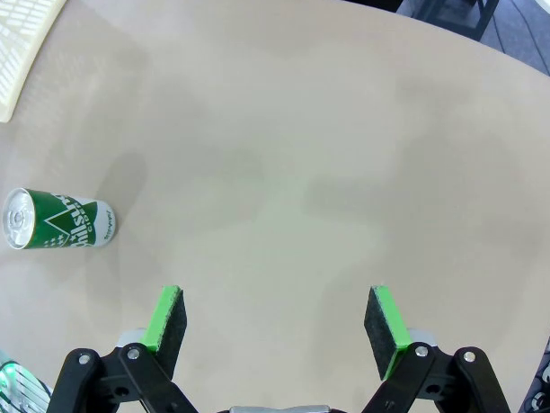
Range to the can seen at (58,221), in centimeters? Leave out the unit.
23.9
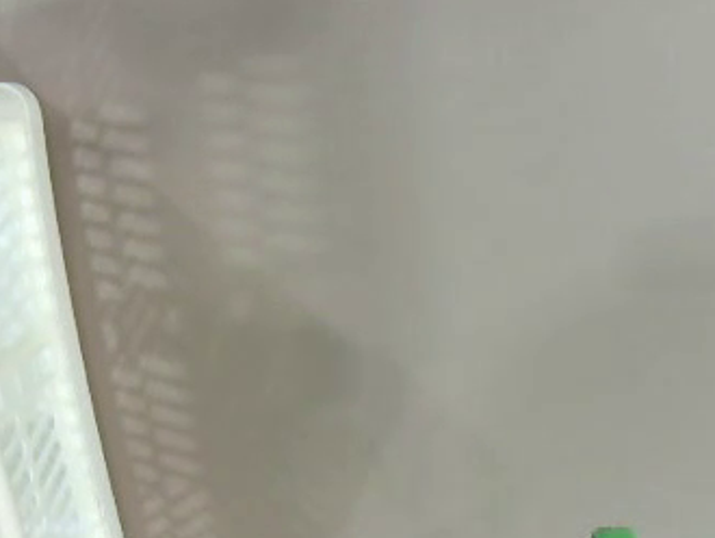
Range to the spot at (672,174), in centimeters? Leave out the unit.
29.7
